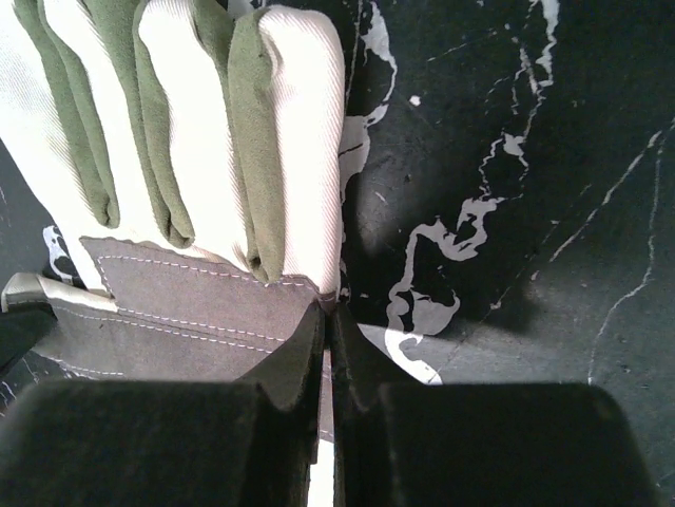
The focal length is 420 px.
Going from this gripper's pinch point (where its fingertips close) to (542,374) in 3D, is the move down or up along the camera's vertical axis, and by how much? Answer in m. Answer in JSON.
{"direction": "down", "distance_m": 0.018}

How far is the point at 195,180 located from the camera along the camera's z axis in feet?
0.436

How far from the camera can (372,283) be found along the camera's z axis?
14.1 centimetres

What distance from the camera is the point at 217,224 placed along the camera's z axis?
0.458ft

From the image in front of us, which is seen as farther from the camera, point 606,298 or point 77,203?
point 77,203

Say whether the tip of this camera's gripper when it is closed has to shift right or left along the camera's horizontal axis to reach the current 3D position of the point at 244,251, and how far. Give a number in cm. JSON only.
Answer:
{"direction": "left", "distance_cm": 3.0}

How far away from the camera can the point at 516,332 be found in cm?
13.0

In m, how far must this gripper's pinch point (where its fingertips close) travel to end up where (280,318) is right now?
0.020

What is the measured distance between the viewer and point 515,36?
97 mm

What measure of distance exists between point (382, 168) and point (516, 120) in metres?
0.038

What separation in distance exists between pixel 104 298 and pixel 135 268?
3.4 centimetres

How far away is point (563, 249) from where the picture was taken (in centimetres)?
11.4

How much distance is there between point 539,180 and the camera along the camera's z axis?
0.357 ft

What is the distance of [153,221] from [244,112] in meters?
0.064

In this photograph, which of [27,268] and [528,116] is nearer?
[528,116]

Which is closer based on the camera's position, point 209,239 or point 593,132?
point 593,132

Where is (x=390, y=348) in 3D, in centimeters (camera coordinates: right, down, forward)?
(1.9, 3.3, 15.1)

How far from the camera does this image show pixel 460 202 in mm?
119

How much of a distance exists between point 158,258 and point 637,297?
0.527 feet

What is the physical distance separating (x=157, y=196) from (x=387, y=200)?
0.079 metres

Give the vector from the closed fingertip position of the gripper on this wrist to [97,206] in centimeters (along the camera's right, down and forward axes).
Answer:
(-9.0, -3.9, 0.8)

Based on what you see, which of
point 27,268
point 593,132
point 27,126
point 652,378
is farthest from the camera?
point 27,268

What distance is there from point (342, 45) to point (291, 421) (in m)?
0.102

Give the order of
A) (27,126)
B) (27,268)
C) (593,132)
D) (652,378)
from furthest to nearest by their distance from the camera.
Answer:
(27,268)
(27,126)
(652,378)
(593,132)

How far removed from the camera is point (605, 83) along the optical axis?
0.095 m

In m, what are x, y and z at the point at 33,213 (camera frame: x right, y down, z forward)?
(-0.142, -0.021, 0.191)

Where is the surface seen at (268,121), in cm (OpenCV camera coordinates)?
(-1.9, -3.6, 11.0)
